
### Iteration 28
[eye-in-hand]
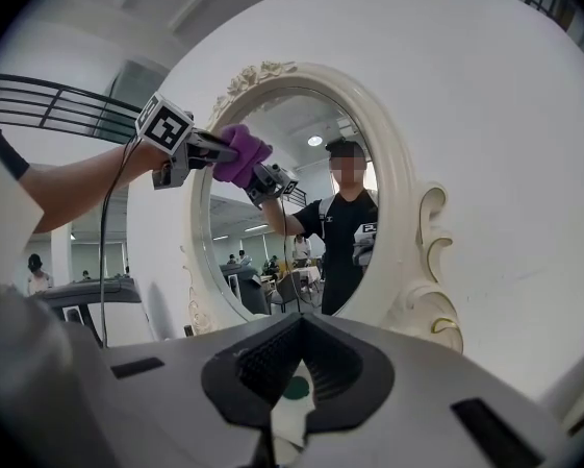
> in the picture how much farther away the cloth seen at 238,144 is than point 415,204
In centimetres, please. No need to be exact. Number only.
14
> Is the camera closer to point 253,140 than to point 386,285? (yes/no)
no

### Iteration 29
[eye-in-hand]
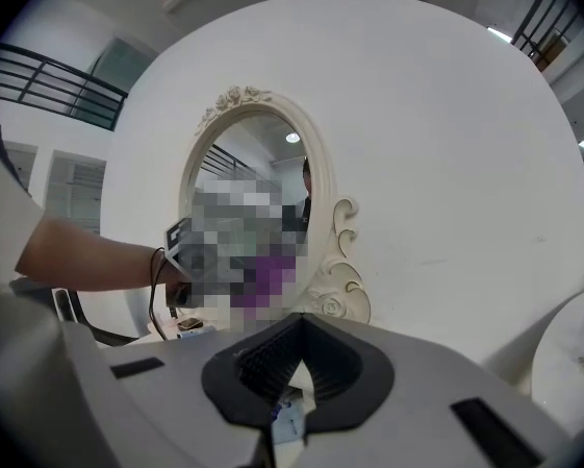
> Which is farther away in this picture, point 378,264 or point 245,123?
point 245,123
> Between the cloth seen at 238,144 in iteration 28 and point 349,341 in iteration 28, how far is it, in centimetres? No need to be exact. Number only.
37
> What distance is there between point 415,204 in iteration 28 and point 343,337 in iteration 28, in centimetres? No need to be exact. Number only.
18
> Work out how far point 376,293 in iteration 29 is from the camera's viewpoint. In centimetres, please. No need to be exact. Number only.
29
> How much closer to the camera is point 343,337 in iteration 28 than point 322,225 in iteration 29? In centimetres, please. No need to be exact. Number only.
25
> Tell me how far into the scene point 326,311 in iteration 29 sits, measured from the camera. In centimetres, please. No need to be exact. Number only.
30
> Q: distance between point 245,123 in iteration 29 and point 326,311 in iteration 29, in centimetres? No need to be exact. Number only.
57
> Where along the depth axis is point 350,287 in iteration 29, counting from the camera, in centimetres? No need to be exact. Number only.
31
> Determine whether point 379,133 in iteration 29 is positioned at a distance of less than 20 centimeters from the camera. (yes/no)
no
